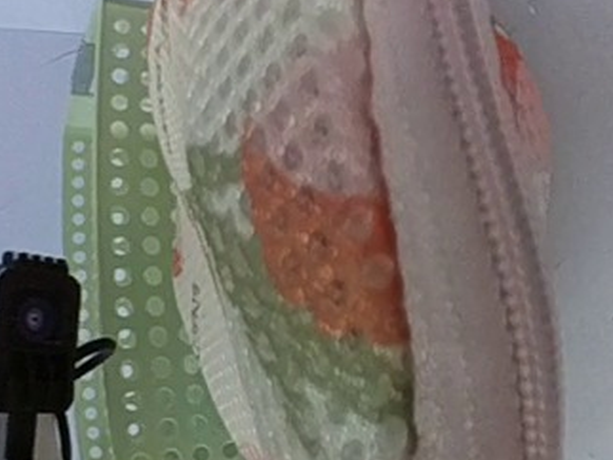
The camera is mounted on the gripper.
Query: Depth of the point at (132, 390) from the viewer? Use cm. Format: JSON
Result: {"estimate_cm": 30.5}
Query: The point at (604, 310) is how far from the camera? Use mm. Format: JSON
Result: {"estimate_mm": 141}
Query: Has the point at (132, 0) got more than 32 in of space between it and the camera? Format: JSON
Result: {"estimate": false}
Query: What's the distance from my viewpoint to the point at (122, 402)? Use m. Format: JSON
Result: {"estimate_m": 0.304}
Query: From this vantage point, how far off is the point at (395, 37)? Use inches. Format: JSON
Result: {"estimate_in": 2.6}
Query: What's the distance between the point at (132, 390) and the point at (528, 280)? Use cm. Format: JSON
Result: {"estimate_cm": 27.3}
